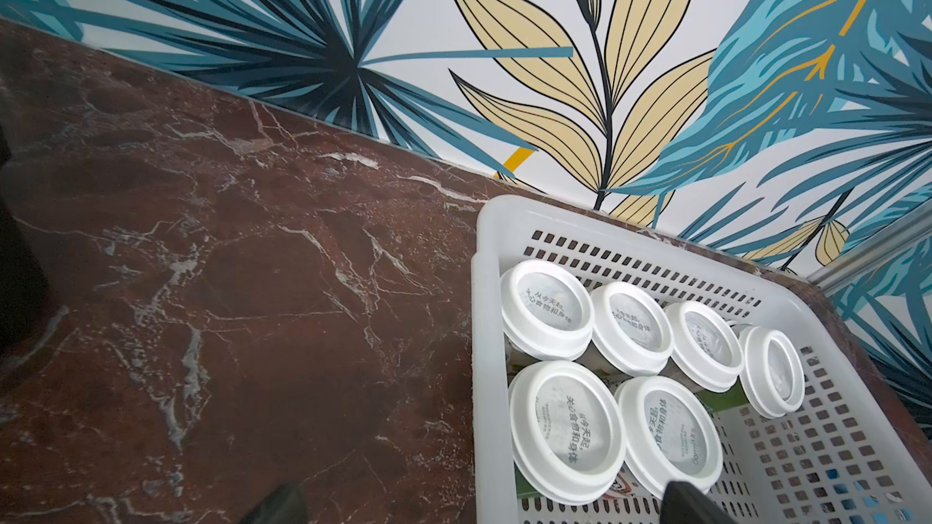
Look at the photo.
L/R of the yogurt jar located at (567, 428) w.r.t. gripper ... right
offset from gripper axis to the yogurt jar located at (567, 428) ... right: 5 centimeters, then down: 7 centimeters
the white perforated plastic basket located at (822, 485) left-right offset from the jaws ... right: 28 centimeters
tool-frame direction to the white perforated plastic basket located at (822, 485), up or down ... down
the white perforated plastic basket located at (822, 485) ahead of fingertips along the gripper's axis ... 14 centimeters
